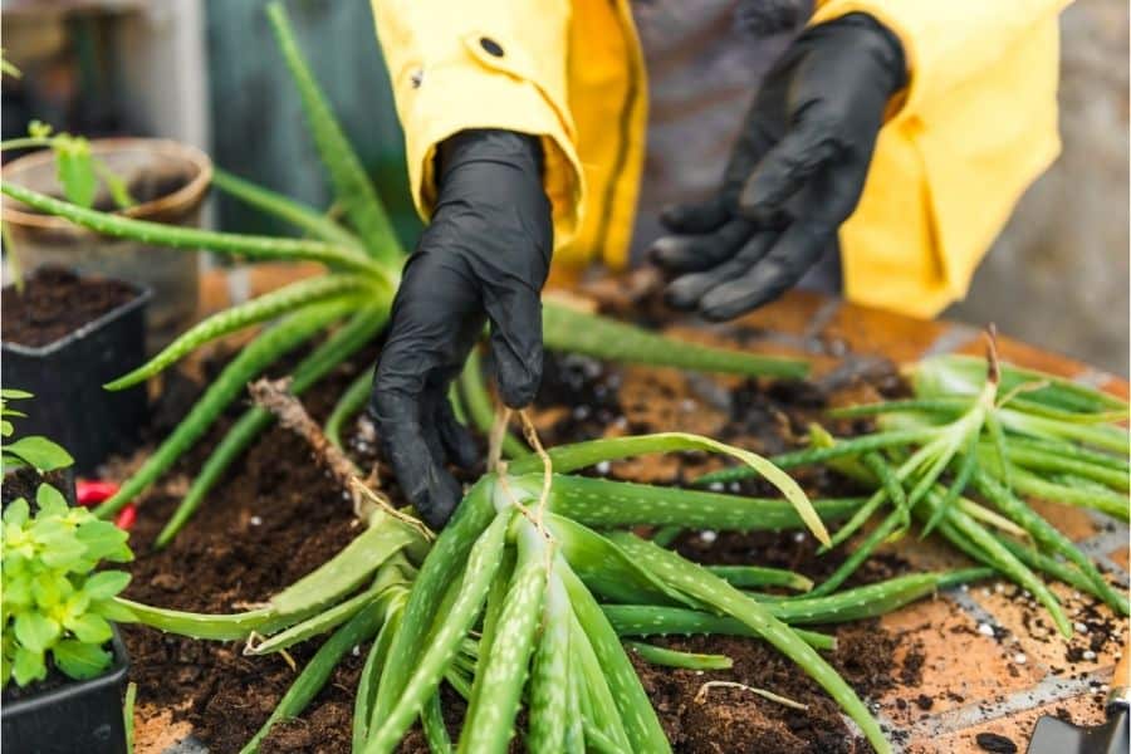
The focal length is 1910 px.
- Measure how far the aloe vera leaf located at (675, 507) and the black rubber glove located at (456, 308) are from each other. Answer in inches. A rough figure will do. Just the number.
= 5
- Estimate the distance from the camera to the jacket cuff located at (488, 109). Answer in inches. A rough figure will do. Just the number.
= 36
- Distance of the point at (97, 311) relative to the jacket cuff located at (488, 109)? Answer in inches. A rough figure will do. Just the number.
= 9
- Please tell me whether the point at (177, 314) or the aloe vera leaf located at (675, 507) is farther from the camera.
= point at (177, 314)
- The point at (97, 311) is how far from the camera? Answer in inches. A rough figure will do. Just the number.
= 39
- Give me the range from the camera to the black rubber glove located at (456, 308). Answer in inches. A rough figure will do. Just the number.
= 35
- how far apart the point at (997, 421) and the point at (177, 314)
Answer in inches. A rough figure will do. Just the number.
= 18
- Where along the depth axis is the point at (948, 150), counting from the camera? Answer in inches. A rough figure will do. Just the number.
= 43
